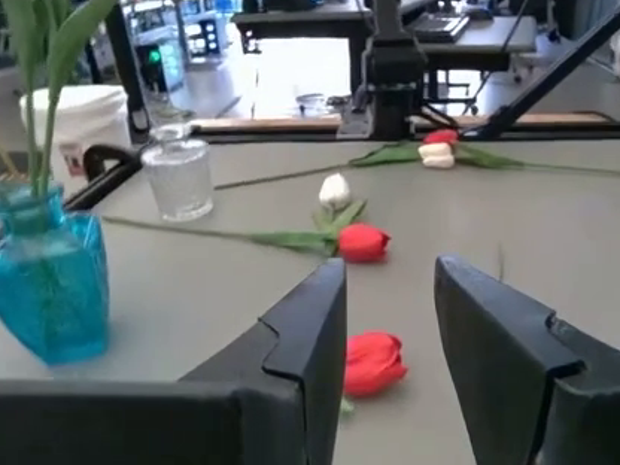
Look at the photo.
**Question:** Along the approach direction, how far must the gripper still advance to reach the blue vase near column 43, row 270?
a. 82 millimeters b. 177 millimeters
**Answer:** b.

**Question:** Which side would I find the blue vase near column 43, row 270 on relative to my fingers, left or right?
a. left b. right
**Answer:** a.

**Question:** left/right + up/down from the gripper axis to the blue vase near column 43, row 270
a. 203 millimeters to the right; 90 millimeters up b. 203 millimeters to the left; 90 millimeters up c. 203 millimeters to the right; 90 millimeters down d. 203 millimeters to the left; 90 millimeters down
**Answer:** d.

